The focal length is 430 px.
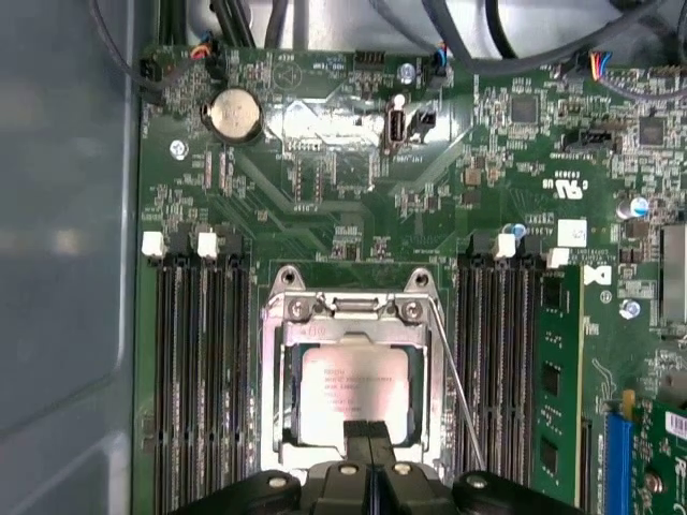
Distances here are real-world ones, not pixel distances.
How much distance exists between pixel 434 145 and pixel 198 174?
100 mm

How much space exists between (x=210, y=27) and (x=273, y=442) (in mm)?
184

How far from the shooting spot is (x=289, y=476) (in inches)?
4.03

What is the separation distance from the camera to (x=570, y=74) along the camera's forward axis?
182 mm

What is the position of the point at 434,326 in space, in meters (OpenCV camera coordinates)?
(0.039, 0.027, 0.178)

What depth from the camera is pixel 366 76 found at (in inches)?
7.11

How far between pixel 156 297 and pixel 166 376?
32 millimetres

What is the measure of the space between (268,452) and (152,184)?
0.397ft

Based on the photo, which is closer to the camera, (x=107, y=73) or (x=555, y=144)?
(x=107, y=73)

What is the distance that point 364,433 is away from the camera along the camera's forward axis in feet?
0.46

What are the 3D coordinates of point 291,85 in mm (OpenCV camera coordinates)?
(-21, -74, 179)

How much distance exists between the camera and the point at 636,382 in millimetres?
185

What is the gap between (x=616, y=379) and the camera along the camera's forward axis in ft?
0.60

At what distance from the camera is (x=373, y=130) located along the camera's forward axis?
0.18 metres

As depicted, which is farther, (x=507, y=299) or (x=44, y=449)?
(x=507, y=299)

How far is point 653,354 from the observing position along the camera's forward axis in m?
0.18
